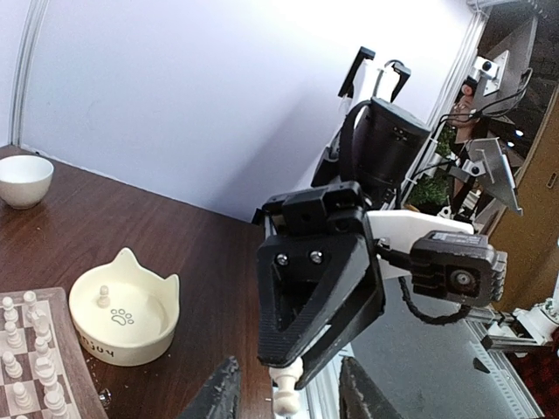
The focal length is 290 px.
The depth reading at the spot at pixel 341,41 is 0.55 meters.
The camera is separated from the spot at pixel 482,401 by 0.36 meters.
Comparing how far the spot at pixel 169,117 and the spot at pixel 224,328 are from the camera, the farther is the spot at pixel 169,117.
